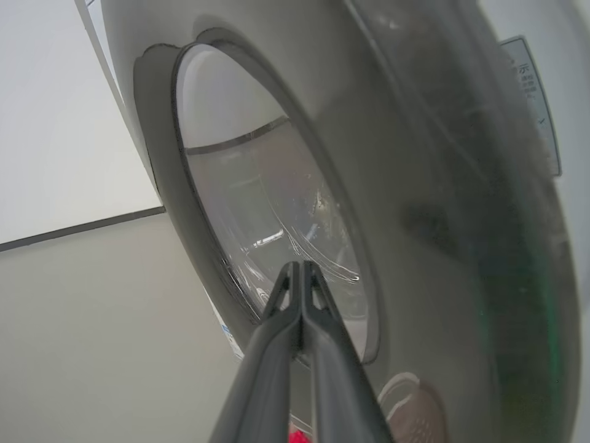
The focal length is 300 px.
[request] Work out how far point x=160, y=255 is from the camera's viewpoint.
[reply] 44.4 in.
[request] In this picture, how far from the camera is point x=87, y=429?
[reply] 23.3 in.
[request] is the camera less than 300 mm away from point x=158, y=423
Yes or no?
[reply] No.
